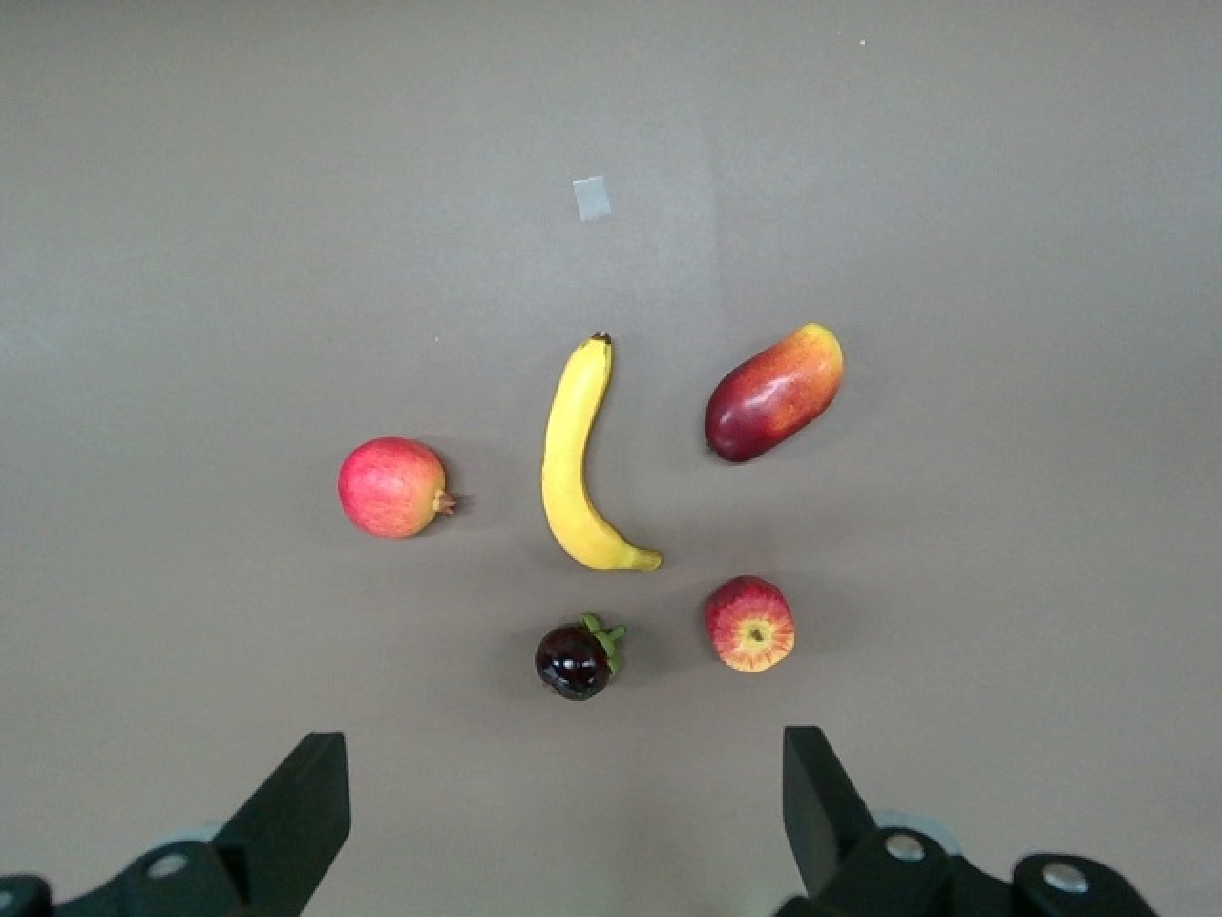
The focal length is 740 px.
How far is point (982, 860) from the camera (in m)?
0.636
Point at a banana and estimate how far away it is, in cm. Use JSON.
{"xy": [583, 533], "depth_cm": 57.2}
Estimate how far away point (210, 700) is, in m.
0.639
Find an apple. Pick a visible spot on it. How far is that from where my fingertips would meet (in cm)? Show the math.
Where the fingertips would meet: pixel (570, 746), depth ≈ 16.4 cm
Apple: pixel (749, 619), depth ≈ 53.9 cm
Forward = object depth − fingertip depth = 53.9 − 16.4 = 37.5 cm
Right of the fingertips ≈ 10.7 cm
Down from the fingertips ≈ 4.9 cm
Straight-line distance = √(forward² + right² + down²) = √(37.5² + 10.7² + 4.9²) = 39.3 cm
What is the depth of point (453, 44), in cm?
54.8
